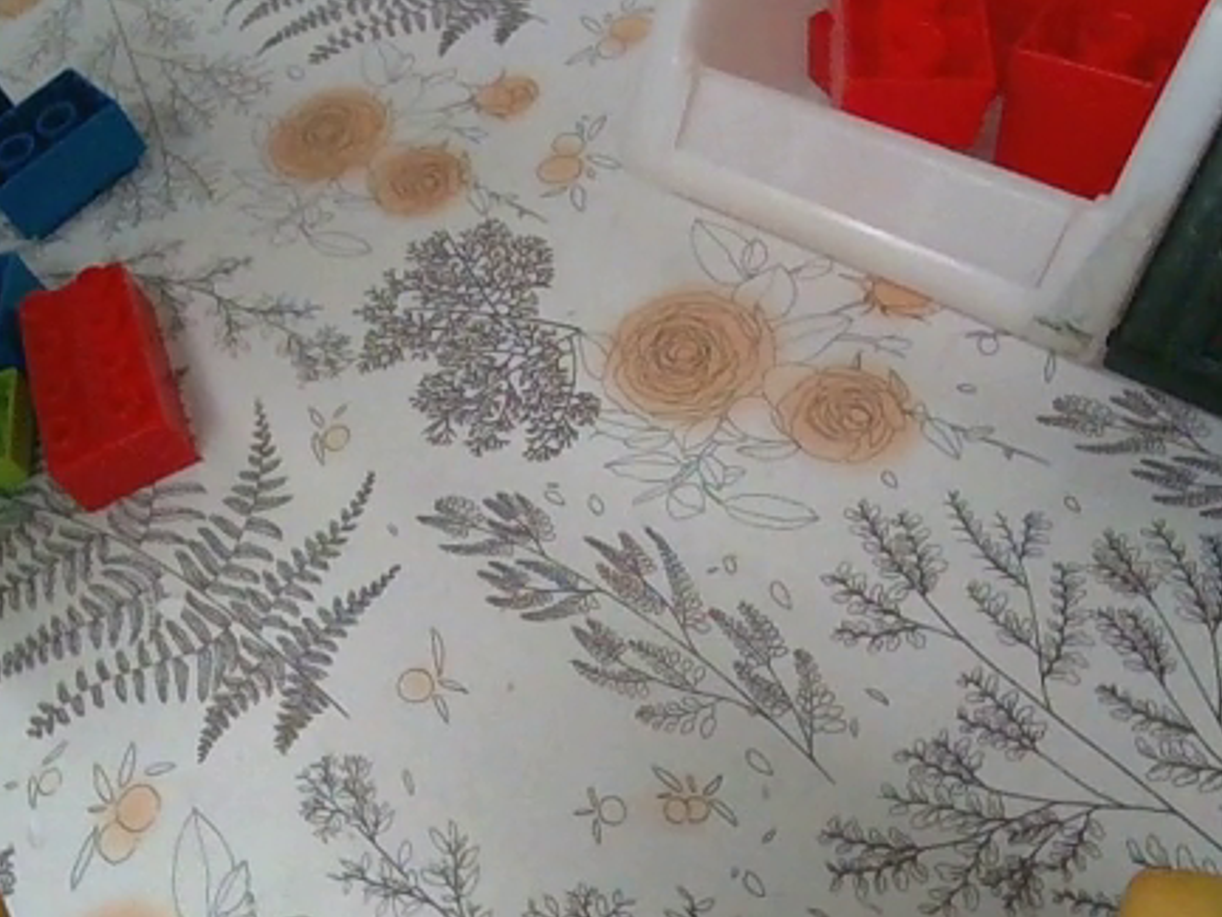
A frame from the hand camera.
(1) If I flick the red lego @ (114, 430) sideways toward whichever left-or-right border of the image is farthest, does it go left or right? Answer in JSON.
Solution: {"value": "right"}
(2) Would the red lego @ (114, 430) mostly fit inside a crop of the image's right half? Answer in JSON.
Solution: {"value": "no"}
